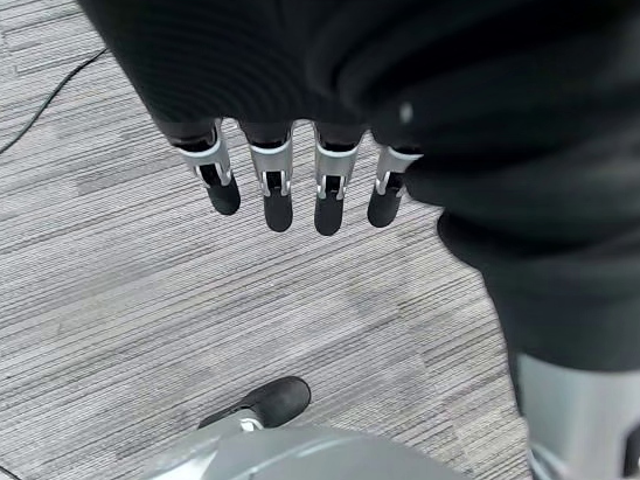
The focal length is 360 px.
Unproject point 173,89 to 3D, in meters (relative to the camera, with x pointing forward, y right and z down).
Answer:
(0.089, -0.035, -0.035)

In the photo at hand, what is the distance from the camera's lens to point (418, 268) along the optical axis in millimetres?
678

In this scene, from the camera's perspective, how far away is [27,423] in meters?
0.522

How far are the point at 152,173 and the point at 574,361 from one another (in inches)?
27.71

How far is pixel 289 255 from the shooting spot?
65.5 centimetres

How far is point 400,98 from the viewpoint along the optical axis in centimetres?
6.5

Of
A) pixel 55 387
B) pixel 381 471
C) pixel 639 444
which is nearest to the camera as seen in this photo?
pixel 639 444

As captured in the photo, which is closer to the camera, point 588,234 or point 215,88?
point 588,234

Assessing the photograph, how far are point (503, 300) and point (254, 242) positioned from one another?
0.593 m

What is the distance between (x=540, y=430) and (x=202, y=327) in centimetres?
57.9

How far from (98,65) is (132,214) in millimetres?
301

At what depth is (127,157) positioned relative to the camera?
2.192 feet

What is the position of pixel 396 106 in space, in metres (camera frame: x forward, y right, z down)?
(0.067, 0.013, -0.023)

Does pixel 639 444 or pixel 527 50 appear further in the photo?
pixel 639 444

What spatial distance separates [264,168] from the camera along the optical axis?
16.3cm

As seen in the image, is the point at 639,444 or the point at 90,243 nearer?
the point at 639,444

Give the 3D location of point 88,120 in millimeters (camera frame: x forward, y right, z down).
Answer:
(677, -421, -214)

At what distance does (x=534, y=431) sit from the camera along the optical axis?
0.093m

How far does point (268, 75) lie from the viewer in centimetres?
8.3

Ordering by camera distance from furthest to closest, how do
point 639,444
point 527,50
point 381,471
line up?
point 381,471, point 639,444, point 527,50

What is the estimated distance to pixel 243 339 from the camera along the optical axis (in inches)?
23.80

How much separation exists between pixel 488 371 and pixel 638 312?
0.667 metres

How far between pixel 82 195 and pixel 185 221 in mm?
179
